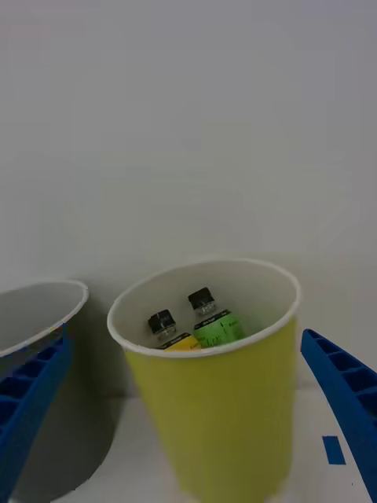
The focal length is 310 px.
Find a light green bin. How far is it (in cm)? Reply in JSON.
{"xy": [221, 402], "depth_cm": 27.3}
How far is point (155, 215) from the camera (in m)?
0.414
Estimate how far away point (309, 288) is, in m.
0.427
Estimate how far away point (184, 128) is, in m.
0.375
